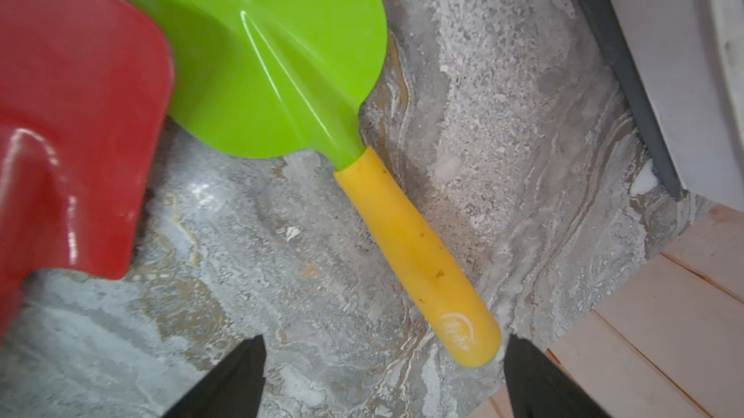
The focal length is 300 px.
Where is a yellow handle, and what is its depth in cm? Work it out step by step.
Pixel: (417, 255)
Edges: (353, 162), (489, 361)
Apparent size = √((489 - 353)² + (361 - 162)²) = 241 px
True size ≈ 9.8 cm
Distance from the camera = focal length · true size / apparent size = 300 · 9.8 / 241 = 12.2 cm
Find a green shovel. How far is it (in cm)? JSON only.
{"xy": [255, 37], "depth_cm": 9.2}
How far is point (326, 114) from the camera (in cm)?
10.1
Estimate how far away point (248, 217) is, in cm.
11.7
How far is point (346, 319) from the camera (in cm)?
15.1
